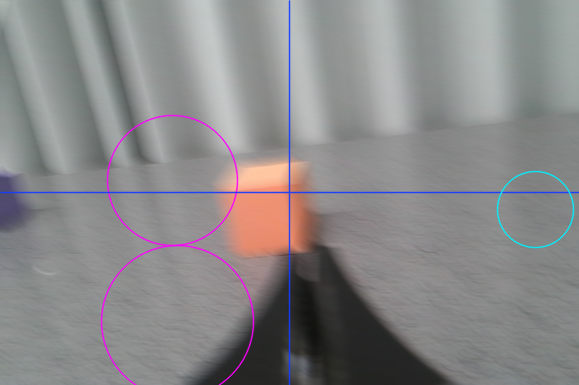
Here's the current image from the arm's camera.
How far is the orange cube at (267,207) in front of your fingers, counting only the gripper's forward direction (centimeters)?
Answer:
24.9
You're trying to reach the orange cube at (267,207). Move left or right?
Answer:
left
